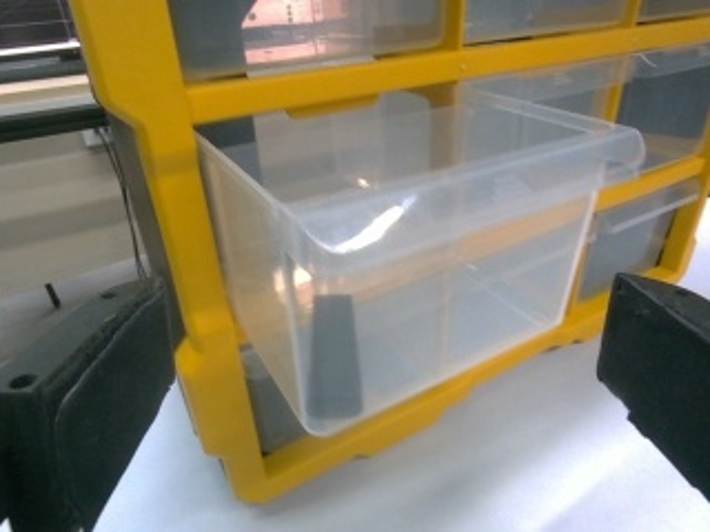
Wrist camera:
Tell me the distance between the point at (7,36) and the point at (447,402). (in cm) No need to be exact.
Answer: About 155 centimetres
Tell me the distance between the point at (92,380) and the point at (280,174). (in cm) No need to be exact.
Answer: About 13 centimetres
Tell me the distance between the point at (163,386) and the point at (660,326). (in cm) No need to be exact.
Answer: About 9 centimetres
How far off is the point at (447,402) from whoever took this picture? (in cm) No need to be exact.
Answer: About 30 centimetres
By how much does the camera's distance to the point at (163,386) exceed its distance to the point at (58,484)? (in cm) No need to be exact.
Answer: About 3 centimetres
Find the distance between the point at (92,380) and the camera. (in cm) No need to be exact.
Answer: About 7 centimetres
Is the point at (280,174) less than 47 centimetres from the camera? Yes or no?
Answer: Yes
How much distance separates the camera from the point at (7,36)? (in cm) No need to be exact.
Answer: About 126 centimetres
